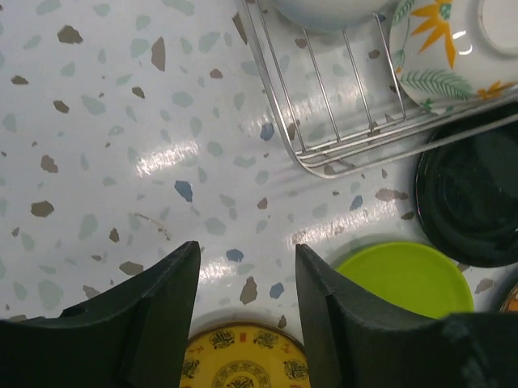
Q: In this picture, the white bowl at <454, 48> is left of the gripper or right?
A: right
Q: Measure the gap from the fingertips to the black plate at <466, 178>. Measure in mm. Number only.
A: 245
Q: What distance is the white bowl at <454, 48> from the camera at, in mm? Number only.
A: 214
